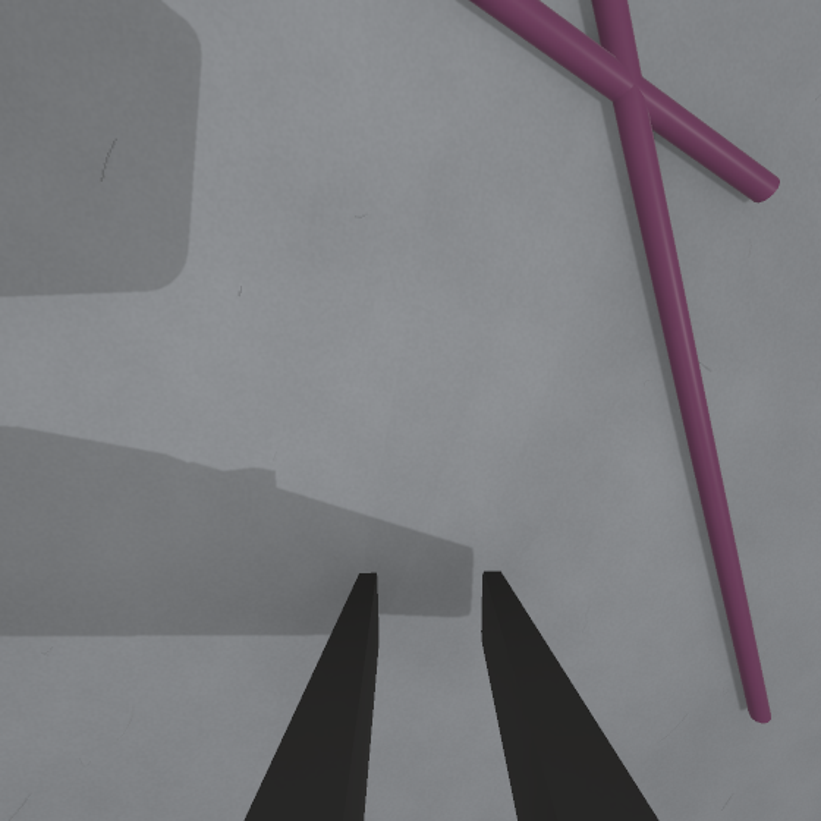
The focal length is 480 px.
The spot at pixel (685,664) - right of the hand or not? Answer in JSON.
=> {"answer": true}
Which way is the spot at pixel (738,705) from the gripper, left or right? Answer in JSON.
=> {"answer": "right"}
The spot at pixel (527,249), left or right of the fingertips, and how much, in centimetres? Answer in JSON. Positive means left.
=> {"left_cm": -1.8}
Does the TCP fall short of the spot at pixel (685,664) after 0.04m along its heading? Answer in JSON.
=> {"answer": false}
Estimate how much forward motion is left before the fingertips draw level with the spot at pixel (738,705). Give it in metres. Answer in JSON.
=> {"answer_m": 0.022}
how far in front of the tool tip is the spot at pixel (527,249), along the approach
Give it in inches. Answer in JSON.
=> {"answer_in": 0.2}
